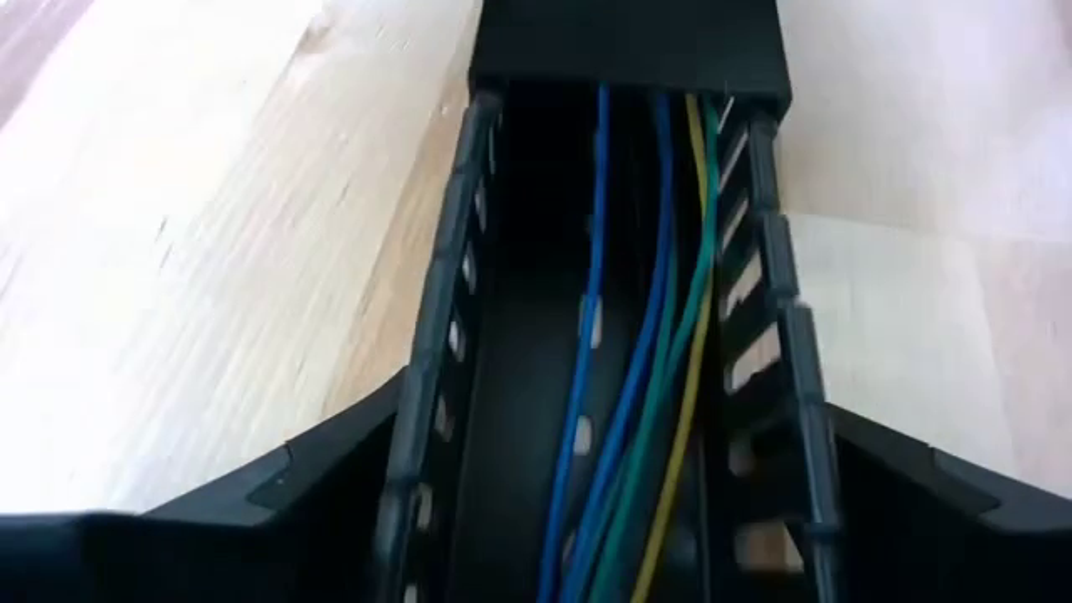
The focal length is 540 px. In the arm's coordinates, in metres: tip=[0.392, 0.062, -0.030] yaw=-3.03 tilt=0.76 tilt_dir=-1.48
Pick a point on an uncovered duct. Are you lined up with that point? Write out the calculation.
Uncovered duct: pixel (439, 335)
Where the gripper would land if it went straight down: (587, 408)
Offset right in the picture: about -0.026 m
Offset up in the picture: about 0.002 m
Picture right, in the arm's axes = (cos(yaw), sin(yaw)) = (cos(-3.03), sin(-3.03)) = (-0.994, -0.111)
Picture up, in the arm's axes = (-sin(yaw), cos(yaw)) = (0.111, -0.994)
Move = offset right * picture right + offset up * picture up = -0.026 * (-0.994, -0.111) + 0.002 * (0.111, -0.994) = (0.026, 0.001) m
Target = tip + move = (0.392, 0.062) + (0.026, 0.001) = (0.418, 0.063) m
Length of the move = sqrt(0.026^2 + 0.001^2) = 0.026 m
Lined up (within 0.02 m)? 0.026 >= 0.02, so no
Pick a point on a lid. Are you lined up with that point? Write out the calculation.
Lid: pixel (628, 49)
Where the gripper would land if it went straight down: (587, 408)
Offset right in the picture: about 0.005 m
Offset up in the picture: about 0.055 m
Picture right, in the arm's axes = (cos(yaw), sin(yaw)) = (cos(-3.03), sin(-3.03)) = (-0.994, -0.111)
Picture up, in the arm's axes = (-sin(yaw), cos(yaw)) = (0.111, -0.994)
Move = offset right * picture right + offset up * picture up = 0.005 * (-0.994, -0.111) + 0.055 * (0.111, -0.994) = (0.001, -0.055) m
Target = tip + move = (0.392, 0.062) + (0.001, -0.055) = (0.393, 0.007) m
Length of the move = sqrt(0.001^2 + (-0.055)^2) = 0.055 m
Lined up (within 0.02 m)? 0.055 >= 0.02, so no
